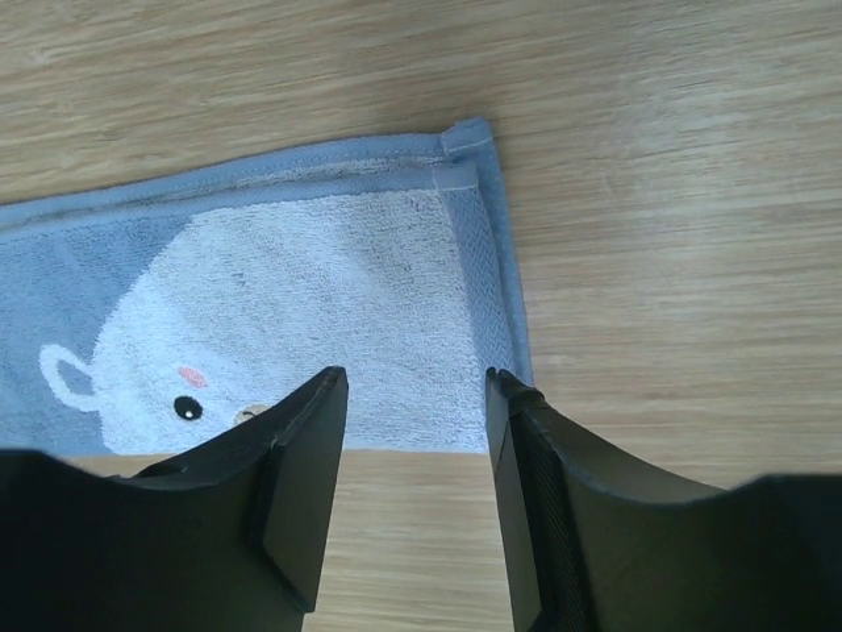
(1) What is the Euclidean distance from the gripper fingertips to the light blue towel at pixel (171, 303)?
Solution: Around 5.1 in.
